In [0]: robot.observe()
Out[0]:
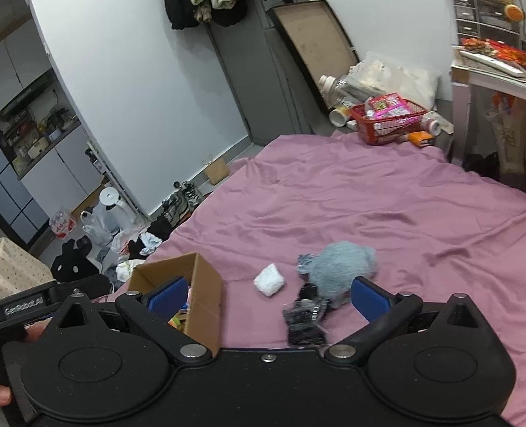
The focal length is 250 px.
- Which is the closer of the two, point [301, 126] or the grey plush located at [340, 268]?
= grey plush located at [340, 268]
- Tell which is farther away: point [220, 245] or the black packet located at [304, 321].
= point [220, 245]
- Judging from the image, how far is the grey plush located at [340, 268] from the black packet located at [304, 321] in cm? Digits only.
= 8.2
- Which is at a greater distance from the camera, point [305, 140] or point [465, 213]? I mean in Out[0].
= point [305, 140]
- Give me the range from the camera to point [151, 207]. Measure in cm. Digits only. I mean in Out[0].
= 143.6
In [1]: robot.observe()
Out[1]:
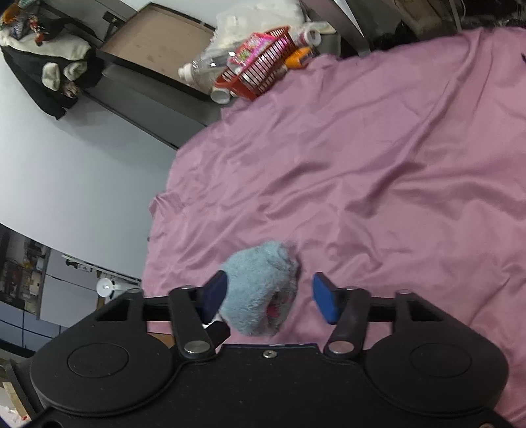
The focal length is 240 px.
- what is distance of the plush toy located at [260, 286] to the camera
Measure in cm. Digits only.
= 22.1
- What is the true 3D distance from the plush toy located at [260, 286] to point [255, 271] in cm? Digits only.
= 1.6
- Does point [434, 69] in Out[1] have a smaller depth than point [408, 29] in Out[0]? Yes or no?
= yes
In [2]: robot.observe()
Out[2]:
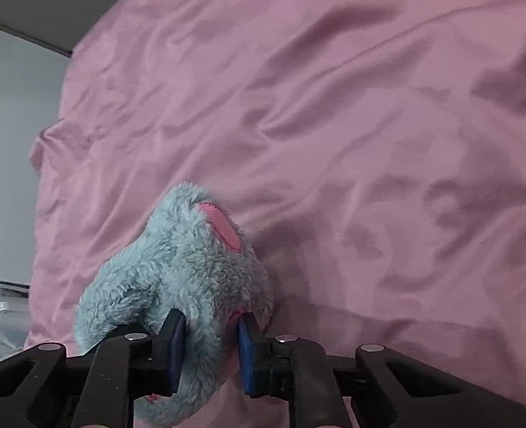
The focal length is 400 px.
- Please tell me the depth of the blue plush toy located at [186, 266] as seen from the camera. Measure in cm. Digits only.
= 13.3
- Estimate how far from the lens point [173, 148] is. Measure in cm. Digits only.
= 28.9
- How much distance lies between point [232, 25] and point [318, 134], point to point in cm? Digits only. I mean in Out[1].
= 62.0
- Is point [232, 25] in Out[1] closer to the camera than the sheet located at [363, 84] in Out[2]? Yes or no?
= no
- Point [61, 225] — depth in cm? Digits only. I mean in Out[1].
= 97.3
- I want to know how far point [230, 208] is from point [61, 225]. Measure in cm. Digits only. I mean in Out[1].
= 122.1
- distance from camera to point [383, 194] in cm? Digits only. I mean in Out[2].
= 16.8
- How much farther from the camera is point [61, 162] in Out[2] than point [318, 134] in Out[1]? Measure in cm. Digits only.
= 11.9
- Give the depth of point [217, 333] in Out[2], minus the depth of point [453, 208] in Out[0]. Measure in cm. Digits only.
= -23.5
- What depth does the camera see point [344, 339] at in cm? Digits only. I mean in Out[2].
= 16.6
